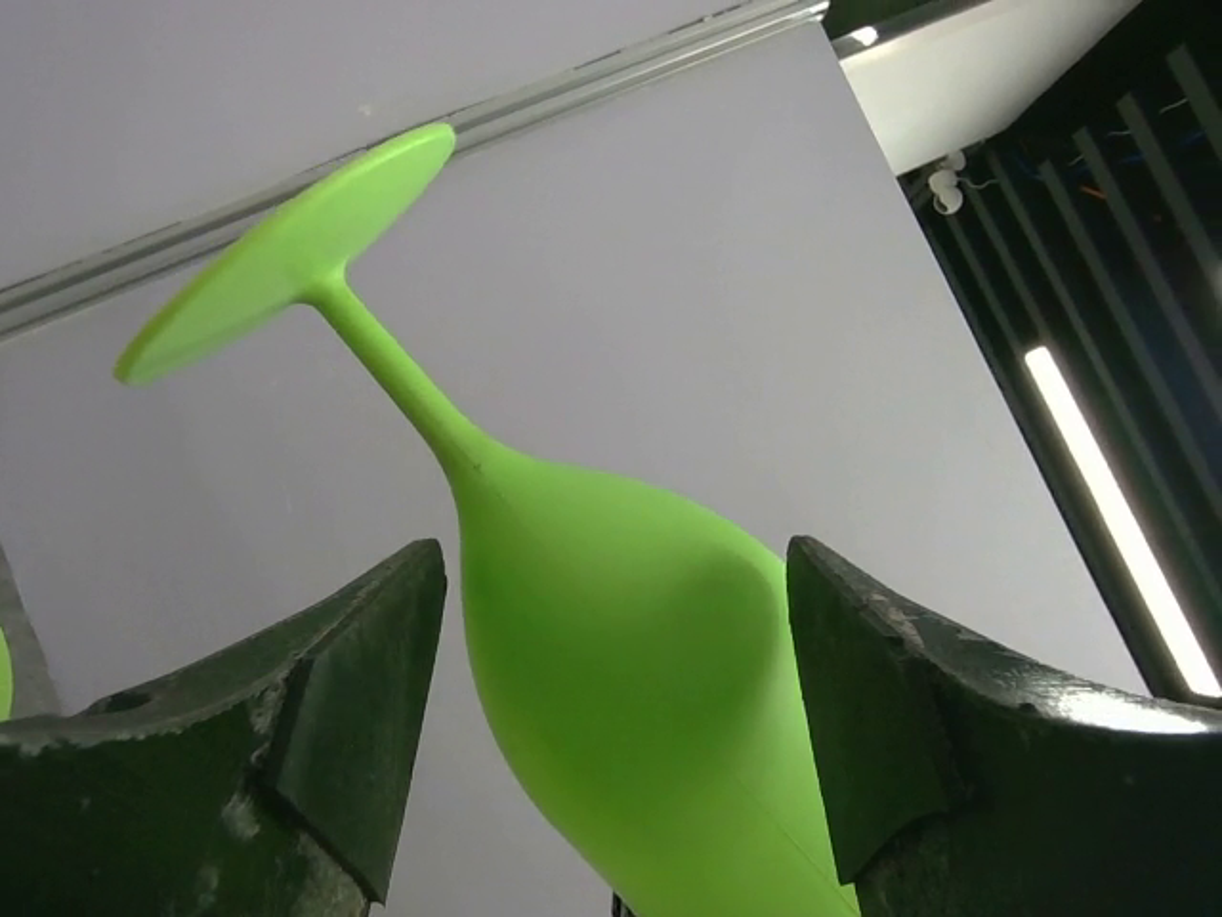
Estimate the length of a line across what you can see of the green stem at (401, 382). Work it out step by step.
True size ≈ 4.5 cm
Endpoints: (316, 287), (475, 464)
Size in the image = √((475 − 316)² + (464 − 287)²) = 238 px
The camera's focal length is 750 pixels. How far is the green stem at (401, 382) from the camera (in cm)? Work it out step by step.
Distance from the camera = focal length × true size / size in the image = 750 × 4.5 / 238 = 14.2 cm
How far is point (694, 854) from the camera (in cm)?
13.9
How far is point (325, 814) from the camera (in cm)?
8.9
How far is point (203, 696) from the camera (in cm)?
7.6
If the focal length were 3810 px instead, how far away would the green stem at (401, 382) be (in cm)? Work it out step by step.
Distance from the camera = focal length × true size / size in the image = 3810 × 4.5 / 238 = 72.0 cm
